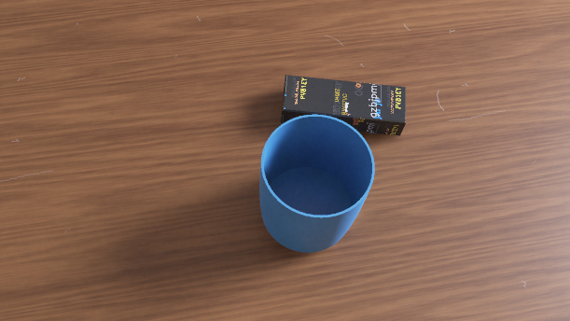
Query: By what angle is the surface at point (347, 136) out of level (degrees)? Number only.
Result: 90
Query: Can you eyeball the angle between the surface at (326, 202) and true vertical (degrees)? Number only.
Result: 90
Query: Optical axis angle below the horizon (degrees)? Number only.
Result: 64
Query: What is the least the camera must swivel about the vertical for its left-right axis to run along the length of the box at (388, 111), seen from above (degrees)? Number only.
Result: 4
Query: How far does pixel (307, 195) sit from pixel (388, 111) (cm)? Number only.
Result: 7
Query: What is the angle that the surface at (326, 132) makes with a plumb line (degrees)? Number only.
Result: 1
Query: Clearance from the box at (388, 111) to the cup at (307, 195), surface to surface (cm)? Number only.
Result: 3
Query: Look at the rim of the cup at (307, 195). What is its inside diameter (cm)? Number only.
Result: 6
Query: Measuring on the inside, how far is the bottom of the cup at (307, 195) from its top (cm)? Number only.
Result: 6
